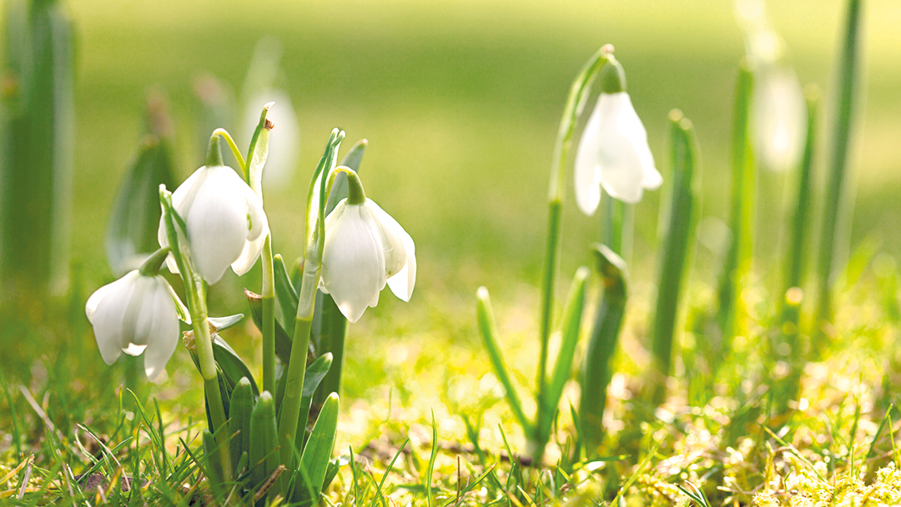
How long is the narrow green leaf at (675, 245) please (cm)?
Best guess, 7.2 centimeters.
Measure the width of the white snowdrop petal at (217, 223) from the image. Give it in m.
Close to 0.010 meters.
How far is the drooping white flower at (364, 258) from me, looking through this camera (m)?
That's 0.168 meters.
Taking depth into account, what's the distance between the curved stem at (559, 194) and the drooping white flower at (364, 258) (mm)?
68 millimeters or so.
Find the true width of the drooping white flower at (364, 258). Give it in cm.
Close to 1.6 centimeters.
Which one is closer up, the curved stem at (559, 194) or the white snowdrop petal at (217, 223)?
Should be the white snowdrop petal.
